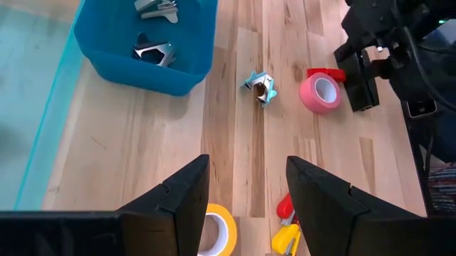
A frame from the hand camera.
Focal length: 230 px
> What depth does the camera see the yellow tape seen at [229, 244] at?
Close to 23.6cm.
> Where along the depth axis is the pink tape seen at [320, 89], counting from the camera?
That's 36.5cm.
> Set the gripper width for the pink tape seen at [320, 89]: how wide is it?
Maybe 6.1cm.
